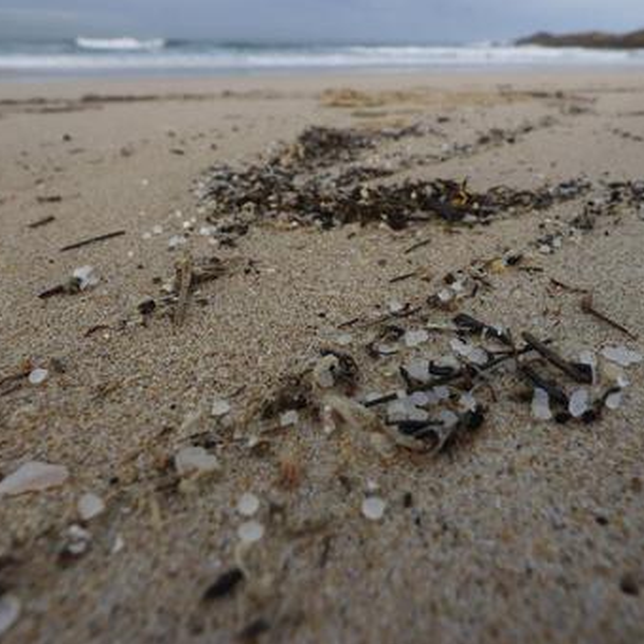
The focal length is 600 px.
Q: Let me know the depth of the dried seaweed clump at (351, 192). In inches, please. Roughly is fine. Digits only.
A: 11
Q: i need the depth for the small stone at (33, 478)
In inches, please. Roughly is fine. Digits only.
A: 5
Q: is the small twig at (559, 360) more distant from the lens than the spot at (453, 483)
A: Yes
